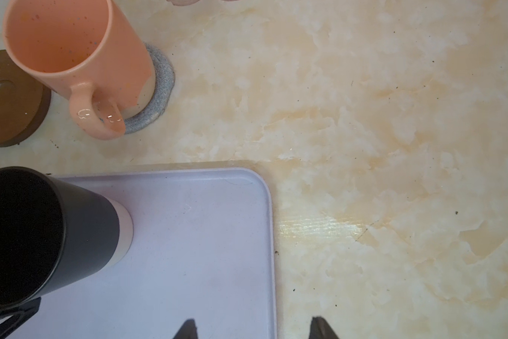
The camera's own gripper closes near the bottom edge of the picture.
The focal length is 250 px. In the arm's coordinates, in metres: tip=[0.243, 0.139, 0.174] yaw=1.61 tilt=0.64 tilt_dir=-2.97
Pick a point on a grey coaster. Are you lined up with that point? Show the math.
Grey coaster: pixel (156, 106)
Going straight down, the gripper lands at: (265, 271)
Offset right in the image ~ -0.120 m
Offset up in the image ~ 0.166 m
Image right, in the arm's axes = (cos(yaw), sin(yaw)) = (cos(1.61), sin(1.61)) = (-0.039, 0.999)
Image up, in the arm's axes = (-sin(yaw), cos(yaw)) = (-0.999, -0.039)
Move = offset right * image right + offset up * image up = -0.120 * (-0.039, 0.999) + 0.166 * (-0.999, -0.039) = (-0.161, -0.126) m
Goal = tip + move = (0.243, 0.139) + (-0.161, -0.126) = (0.082, 0.013) m
Distance to move = sqrt((-0.161)**2 + (-0.126)**2) = 0.204 m
Lined up (within 0.02 m)? 0.204 >= 0.02, so no
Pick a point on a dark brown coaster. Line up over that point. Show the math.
Dark brown coaster: pixel (1, 100)
Going straight down, the gripper lands at: (265, 271)
Offset right in the image ~ -0.309 m
Offset up in the image ~ 0.180 m
Image right, in the arm's axes = (cos(yaw), sin(yaw)) = (cos(1.61), sin(1.61)) = (-0.039, 0.999)
Image up, in the arm's axes = (-sin(yaw), cos(yaw)) = (-0.999, -0.039)
Move = offset right * image right + offset up * image up = -0.309 * (-0.039, 0.999) + 0.180 * (-0.999, -0.039) = (-0.168, -0.316) m
Goal = tip + move = (0.243, 0.139) + (-0.168, -0.316) = (0.075, -0.177) m
Distance to move = sqrt((-0.168)**2 + (-0.316)**2) = 0.358 m
Lined up before the move (within 0.02 m)? 0.358 >= 0.02, so no
